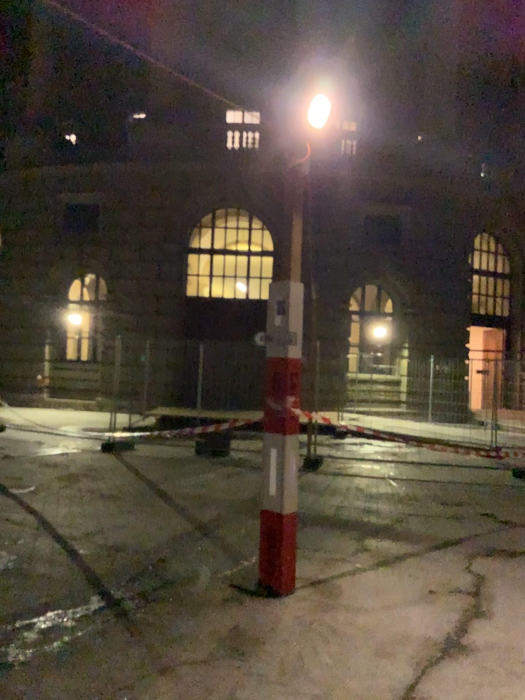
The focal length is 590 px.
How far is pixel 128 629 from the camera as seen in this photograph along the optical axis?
3.09 metres

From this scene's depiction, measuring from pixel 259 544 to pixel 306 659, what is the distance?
3.30 feet

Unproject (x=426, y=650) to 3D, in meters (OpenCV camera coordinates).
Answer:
(0.85, 1.59, 3.03)

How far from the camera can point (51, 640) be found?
2.91 meters

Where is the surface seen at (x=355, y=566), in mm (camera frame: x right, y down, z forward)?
(705, 1676, 4395)

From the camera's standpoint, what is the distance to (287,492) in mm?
3850

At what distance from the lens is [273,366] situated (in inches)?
149

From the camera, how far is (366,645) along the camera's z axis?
3049 millimetres

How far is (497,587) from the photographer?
405cm

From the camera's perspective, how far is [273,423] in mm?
3816

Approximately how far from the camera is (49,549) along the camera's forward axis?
13.9 feet

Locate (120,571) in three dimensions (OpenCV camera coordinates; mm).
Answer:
(-942, 1529, 3914)

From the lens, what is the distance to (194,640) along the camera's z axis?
3010mm

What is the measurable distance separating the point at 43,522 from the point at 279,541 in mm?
2217
